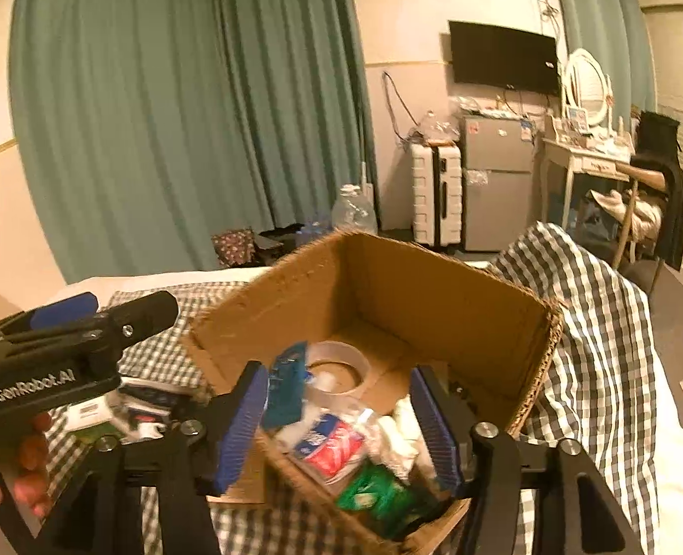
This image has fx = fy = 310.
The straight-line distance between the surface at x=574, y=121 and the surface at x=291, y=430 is 2.143 meters.
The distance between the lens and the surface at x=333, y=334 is 0.429 meters.
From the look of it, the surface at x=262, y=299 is 0.327 meters from the camera.
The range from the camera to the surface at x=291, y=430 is 0.282 meters.
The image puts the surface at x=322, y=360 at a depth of 0.387 meters.
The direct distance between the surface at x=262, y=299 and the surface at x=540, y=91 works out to 2.091 meters.
